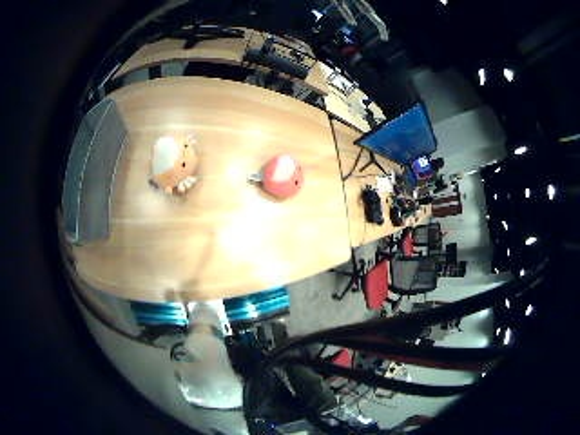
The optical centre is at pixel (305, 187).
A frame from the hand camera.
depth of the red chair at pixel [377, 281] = 107 centimeters
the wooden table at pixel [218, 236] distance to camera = 31 centimeters
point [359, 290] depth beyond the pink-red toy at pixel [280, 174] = 120 centimeters
